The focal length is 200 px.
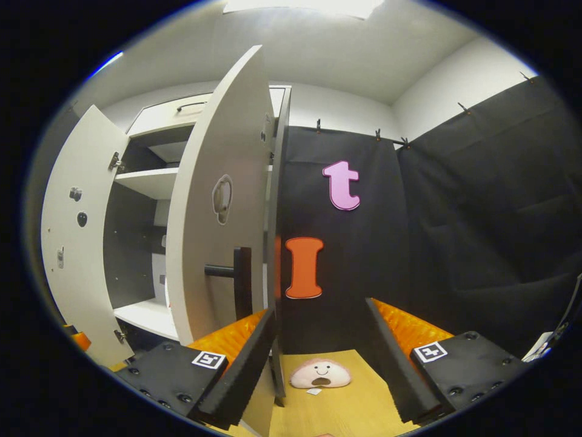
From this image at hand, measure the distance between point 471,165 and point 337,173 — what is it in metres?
0.670

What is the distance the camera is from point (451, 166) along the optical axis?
2.136 feet

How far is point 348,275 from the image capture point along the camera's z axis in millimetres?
828

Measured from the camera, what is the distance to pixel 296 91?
64.88 inches

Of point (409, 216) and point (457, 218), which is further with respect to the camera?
point (409, 216)

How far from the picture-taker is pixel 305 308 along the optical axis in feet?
2.620

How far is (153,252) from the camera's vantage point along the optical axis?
2.109ft

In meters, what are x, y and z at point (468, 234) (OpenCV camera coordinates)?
(0.741, 0.072, 0.554)

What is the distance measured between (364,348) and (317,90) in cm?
253.8

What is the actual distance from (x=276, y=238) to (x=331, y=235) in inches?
21.01

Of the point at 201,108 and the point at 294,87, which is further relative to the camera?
the point at 294,87

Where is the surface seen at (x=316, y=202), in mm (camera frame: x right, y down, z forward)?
(119, -85, 888)

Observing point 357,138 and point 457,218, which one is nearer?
point 457,218

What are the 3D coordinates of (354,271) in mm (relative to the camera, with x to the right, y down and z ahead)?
(293, 277, 831)

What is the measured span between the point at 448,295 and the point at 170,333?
1053mm

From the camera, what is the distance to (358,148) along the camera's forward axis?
98.8 centimetres

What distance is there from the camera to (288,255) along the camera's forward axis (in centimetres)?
83.0

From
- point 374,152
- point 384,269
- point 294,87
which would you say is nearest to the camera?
point 384,269

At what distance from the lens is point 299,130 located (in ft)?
3.278

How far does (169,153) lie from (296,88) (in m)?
1.760

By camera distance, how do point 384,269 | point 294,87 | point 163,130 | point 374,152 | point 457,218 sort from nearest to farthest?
point 163,130 < point 457,218 < point 384,269 < point 374,152 < point 294,87

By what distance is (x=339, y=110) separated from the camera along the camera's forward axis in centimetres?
161.3

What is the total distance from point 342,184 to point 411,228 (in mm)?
450
